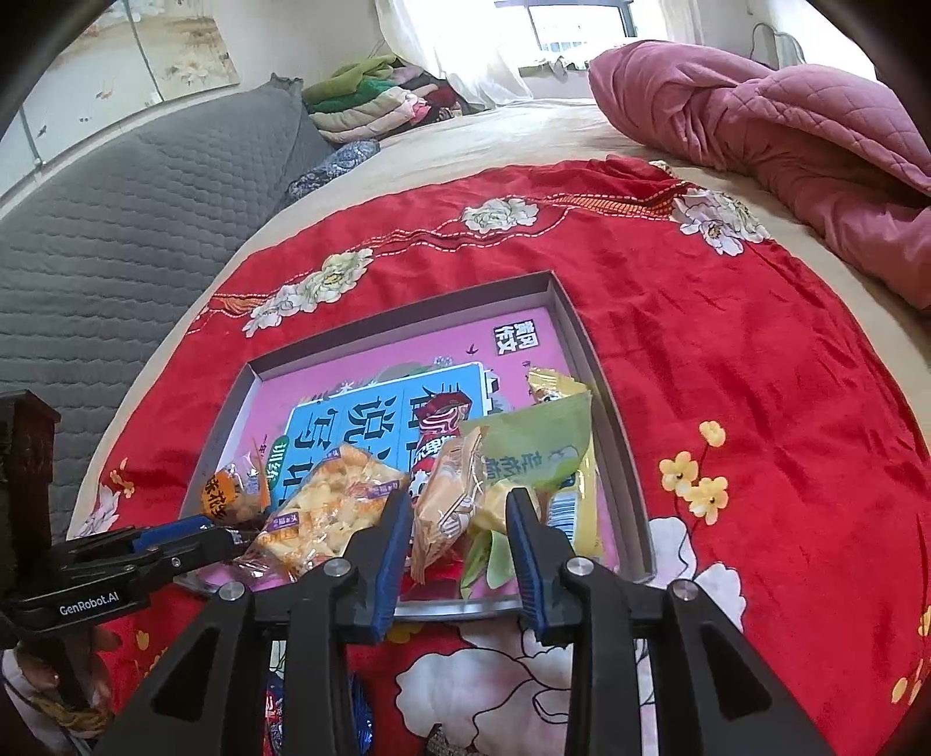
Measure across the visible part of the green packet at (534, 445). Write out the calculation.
Actual size ≈ 4.0 cm
Edge pixels: (525, 409), (545, 490)
Apparent size = sqrt((545 - 525)^2 + (490 - 409)^2) = 83 px
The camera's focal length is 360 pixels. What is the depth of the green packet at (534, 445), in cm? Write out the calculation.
Distance = focal length * actual size / apparent size = 360 * 4.0 / 83 = 17.3 cm
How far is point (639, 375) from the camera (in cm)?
20.6
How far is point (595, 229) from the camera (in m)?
0.32
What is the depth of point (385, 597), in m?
0.07
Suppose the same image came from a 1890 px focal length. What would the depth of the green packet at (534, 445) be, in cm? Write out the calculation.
Distance = focal length * actual size / apparent size = 1890 * 4.0 / 83 = 91.1 cm
